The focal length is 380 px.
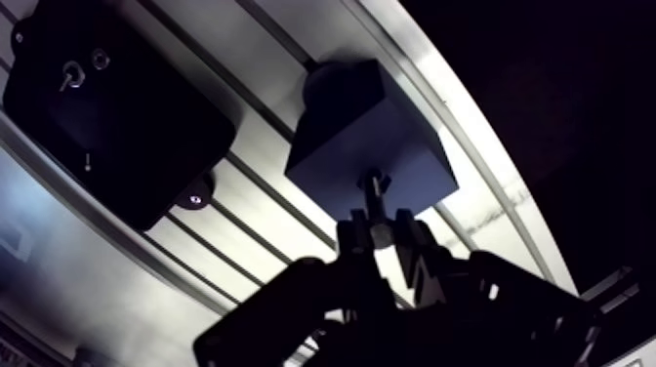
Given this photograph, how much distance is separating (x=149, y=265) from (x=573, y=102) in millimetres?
1375

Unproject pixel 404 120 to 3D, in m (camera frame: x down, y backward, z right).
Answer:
(-0.035, -0.190, 0.047)

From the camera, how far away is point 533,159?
4.065 feet

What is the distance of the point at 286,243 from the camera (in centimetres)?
34.8

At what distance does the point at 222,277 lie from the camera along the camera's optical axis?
0.39 meters

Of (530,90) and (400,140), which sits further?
(530,90)

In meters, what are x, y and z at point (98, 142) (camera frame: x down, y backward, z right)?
(-0.039, -0.289, -0.190)

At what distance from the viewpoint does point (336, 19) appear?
22.6 centimetres

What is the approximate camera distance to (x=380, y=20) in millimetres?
223

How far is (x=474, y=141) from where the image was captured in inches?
10.53

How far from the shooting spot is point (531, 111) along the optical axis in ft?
3.71

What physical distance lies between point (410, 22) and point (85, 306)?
54.0 centimetres

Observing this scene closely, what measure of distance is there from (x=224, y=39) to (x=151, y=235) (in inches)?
8.77

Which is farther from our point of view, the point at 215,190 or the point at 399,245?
the point at 215,190

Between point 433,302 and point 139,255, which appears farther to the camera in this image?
point 139,255

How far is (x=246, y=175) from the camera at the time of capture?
1.011ft

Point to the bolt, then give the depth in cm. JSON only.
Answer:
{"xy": [374, 187], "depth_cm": 19.6}

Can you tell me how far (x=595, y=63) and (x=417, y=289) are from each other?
1351 mm
